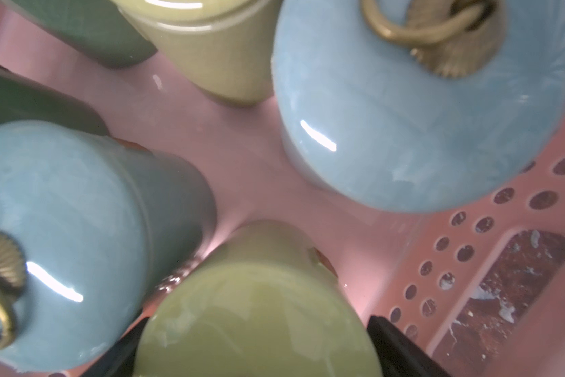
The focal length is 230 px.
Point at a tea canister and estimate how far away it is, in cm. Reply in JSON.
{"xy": [75, 217], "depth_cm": 6.8}
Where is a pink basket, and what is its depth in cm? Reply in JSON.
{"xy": [495, 307], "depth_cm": 14.6}
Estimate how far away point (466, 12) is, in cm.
4.6
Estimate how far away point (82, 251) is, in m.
0.068
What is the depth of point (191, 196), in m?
0.119
